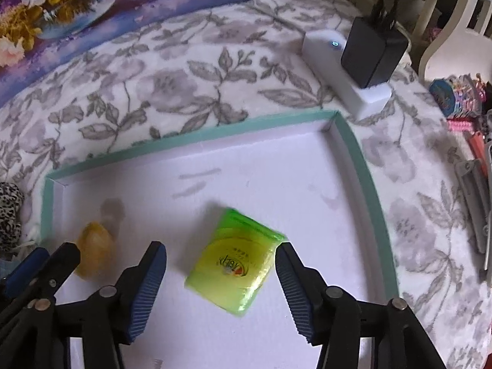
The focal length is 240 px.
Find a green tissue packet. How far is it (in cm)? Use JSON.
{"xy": [229, 273], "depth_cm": 14.8}
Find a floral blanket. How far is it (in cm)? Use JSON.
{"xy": [228, 64], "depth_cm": 24.7}
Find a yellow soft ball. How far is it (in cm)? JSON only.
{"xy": [96, 243], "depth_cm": 17.3}
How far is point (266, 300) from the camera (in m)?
0.161
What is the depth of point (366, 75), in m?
0.166
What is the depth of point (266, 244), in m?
0.152
